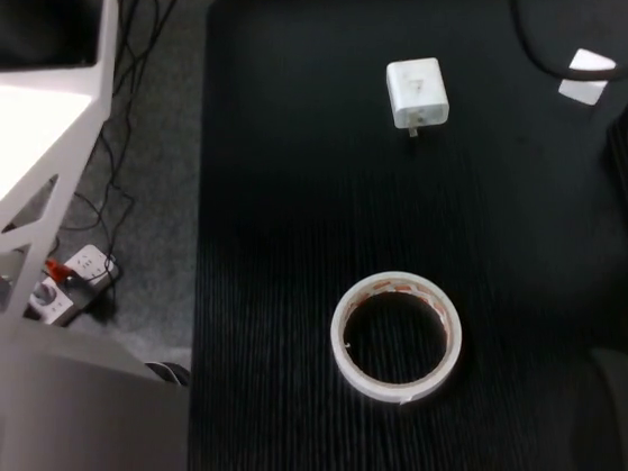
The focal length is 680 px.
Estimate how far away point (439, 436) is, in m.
0.471
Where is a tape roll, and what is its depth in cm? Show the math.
Location: (385, 282)
Opposite edges: (330, 337), (461, 337)
Span in pixels = 461 - 330 = 131 px
True span: about 9.3 cm
Depth = focal length * true span / span in pixels = 680 * 9.3 / 131 = 48.3 cm
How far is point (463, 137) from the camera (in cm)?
59.3
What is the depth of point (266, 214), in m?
0.556
